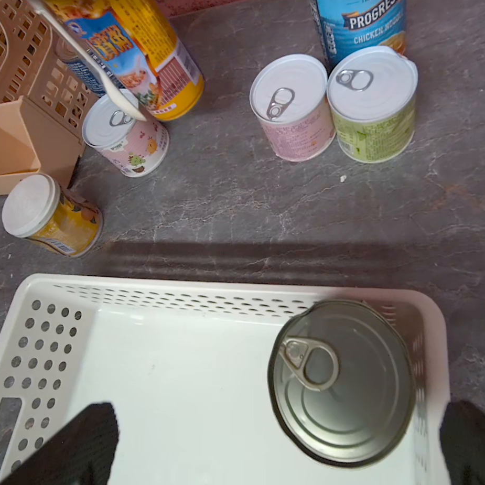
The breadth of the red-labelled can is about 7.2 cm.
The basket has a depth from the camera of 31.8 cm.
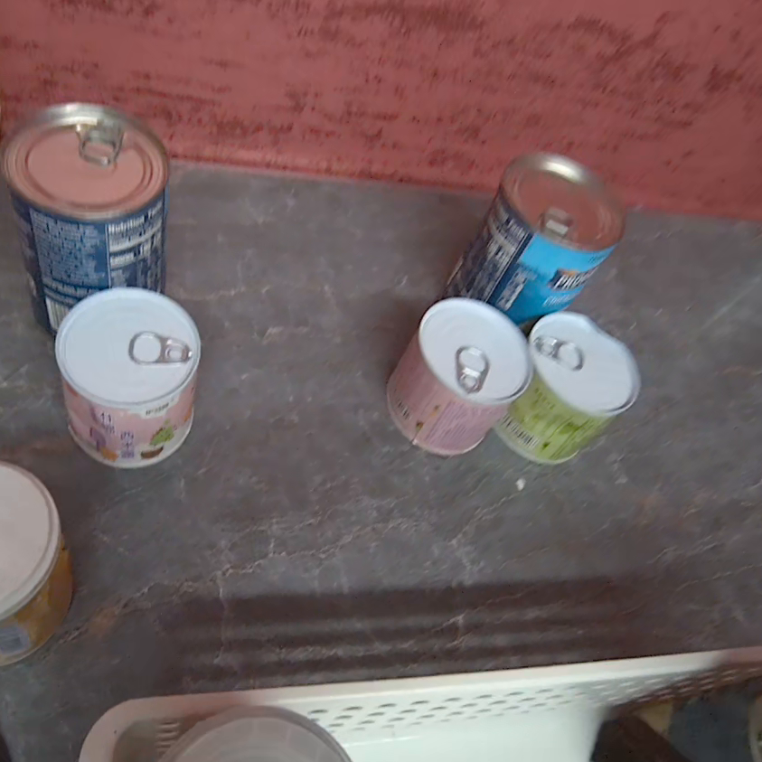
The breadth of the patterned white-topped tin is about 7.0 cm.
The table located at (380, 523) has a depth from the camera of 37.2 cm.
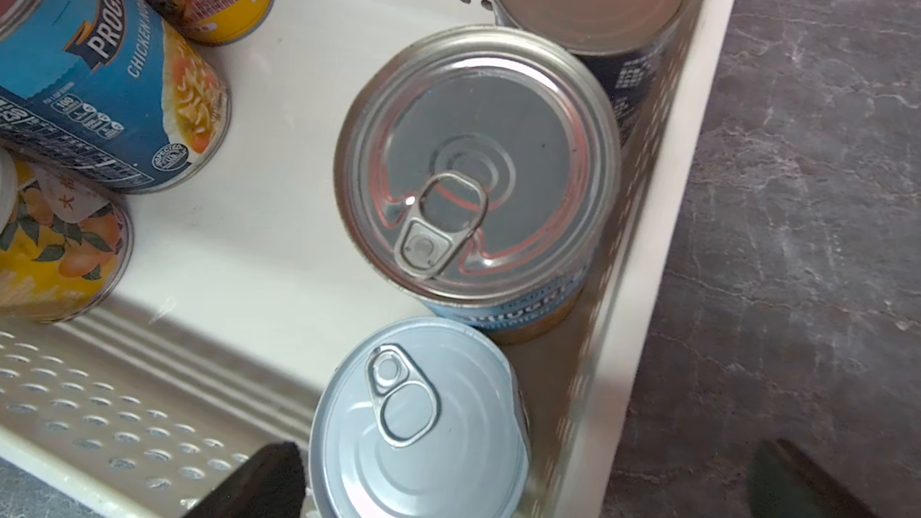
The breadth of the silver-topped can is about 8.6 cm.
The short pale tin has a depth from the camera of 16.3 cm.
